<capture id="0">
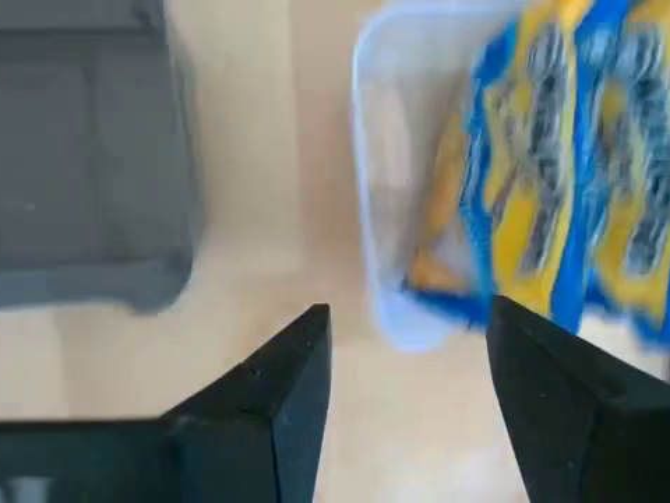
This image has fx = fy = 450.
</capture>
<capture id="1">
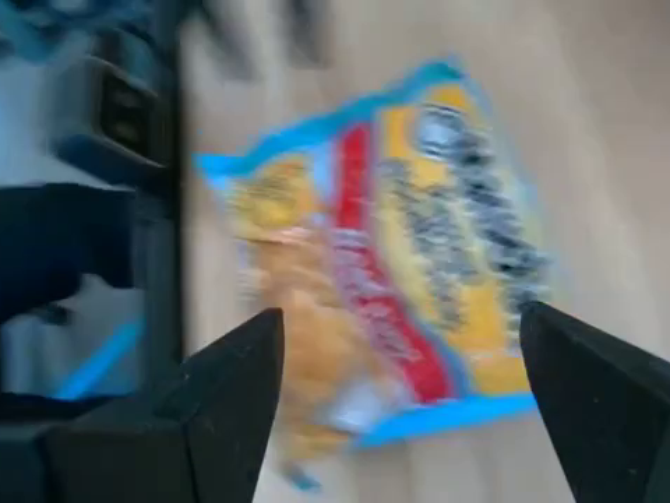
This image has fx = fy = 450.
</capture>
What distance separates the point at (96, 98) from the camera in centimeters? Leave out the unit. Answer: 20.2
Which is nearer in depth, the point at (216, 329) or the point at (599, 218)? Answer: point at (599, 218)
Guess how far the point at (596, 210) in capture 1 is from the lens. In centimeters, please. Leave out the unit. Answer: 14.7
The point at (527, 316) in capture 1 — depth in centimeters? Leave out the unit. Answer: 10.4
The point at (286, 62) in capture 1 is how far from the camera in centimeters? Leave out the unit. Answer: 23.6
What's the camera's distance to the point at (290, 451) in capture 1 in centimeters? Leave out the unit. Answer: 15.9
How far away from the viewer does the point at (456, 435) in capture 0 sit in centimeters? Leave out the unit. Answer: 27.3
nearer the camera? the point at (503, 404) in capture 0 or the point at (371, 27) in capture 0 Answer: point at (503, 404) in capture 0
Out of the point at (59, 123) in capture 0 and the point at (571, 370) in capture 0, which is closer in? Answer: point at (571, 370) in capture 0
